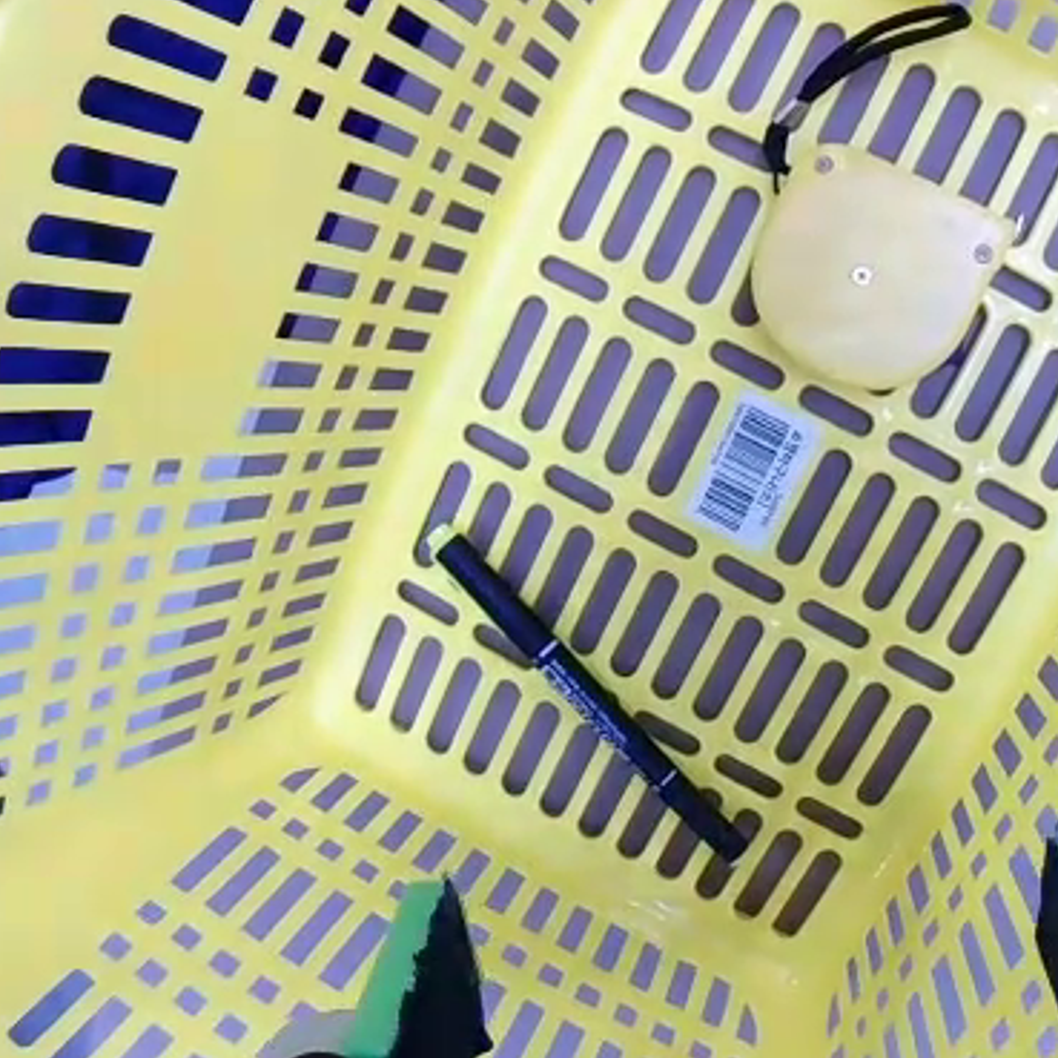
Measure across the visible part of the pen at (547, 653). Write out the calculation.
True size ≈ 13.4 cm
Edges: (434, 532), (737, 856)
Size in pixels = √((737 - 434)² + (856 - 532)²) = 444 px
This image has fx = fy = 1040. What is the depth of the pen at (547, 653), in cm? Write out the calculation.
Depth = focal length · true size / size in pixels = 1040 · 13.4 / 444 = 31.4 cm
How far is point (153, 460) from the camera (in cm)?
19.9
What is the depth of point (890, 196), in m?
0.247
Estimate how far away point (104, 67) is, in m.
0.135
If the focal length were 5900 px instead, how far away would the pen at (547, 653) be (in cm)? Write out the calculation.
Depth = focal length · true size / size in pixels = 5900 · 13.4 / 444 = 178.1 cm
